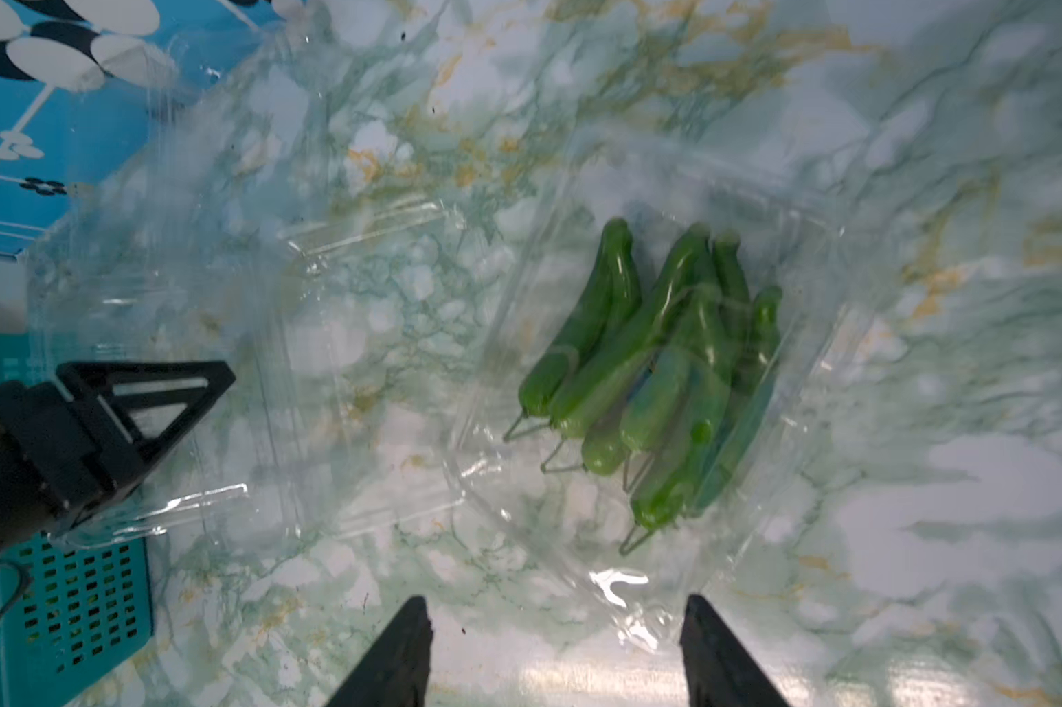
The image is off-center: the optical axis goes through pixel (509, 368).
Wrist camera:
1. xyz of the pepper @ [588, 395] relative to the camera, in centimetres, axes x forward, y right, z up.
(20.1, 2.2, -1.4)
